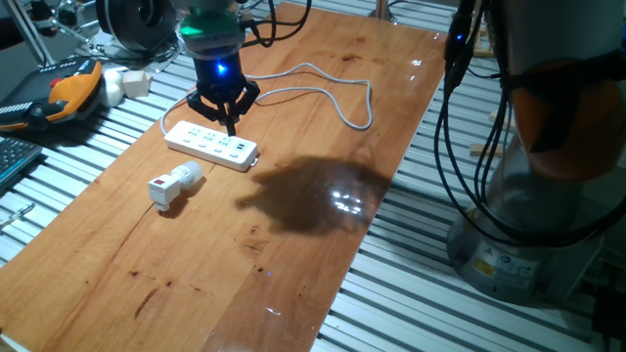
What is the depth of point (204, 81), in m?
0.723
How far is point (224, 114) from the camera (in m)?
0.793
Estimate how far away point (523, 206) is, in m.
0.658
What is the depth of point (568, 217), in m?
0.646
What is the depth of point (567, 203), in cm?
64.6
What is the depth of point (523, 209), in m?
0.657
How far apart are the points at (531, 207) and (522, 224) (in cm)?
2.7
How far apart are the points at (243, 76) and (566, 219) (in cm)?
54.7
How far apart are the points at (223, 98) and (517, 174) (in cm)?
48.8
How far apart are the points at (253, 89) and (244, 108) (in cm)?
4.0
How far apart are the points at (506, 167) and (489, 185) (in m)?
0.037
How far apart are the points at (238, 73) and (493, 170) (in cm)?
43.5
